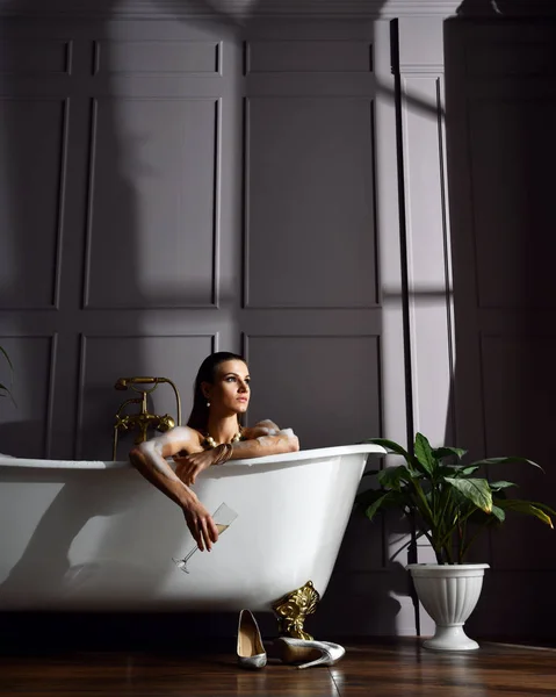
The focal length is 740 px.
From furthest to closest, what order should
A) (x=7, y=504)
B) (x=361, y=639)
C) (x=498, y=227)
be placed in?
(x=498, y=227) > (x=361, y=639) > (x=7, y=504)

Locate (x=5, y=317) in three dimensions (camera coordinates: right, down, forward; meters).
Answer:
(-0.99, -0.11, 2.69)

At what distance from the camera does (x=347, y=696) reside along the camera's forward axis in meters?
1.47

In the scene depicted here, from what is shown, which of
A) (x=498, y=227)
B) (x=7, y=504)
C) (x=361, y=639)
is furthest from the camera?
(x=498, y=227)

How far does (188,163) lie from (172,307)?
58 centimetres

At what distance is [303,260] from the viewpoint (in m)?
2.76

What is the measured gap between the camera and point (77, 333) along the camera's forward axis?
268cm

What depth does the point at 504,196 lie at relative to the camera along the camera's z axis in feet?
9.17

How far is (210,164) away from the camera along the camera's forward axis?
9.34ft

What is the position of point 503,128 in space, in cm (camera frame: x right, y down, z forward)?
(87, -85, 285)

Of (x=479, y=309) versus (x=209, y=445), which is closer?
(x=209, y=445)

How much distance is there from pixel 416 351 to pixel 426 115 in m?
0.94

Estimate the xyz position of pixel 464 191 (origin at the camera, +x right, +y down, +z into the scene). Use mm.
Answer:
(713, -600, 2812)

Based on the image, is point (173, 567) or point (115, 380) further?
point (115, 380)

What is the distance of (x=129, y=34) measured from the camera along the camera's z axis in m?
2.95

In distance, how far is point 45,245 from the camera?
277cm

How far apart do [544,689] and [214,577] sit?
32.2 inches

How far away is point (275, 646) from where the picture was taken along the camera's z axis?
205 cm

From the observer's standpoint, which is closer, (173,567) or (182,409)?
(173,567)

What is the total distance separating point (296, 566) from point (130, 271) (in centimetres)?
132

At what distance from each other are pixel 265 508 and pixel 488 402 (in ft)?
3.59

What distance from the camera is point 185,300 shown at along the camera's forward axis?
2.72 metres

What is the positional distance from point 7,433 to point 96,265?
0.69 m
